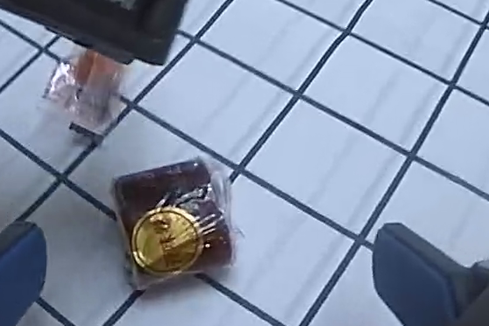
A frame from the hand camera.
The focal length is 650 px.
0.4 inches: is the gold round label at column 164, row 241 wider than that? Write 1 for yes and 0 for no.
1
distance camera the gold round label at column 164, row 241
17.8 centimeters
